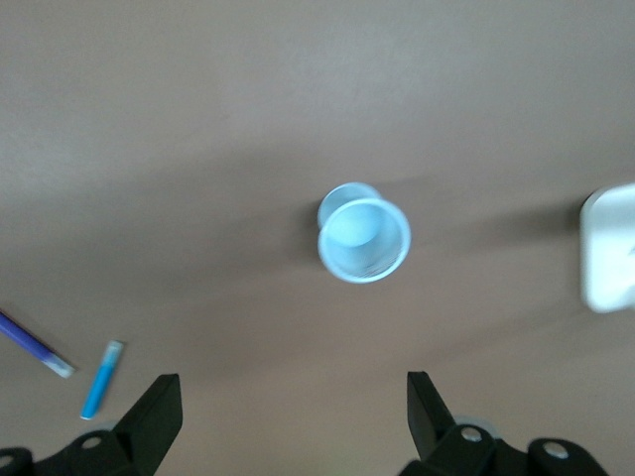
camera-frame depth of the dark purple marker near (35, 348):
510 mm
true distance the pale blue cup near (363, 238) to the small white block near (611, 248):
317 mm
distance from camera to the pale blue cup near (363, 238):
482 mm
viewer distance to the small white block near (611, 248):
484 mm
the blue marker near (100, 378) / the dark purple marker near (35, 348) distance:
92 mm
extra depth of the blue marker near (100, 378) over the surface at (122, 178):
75 mm
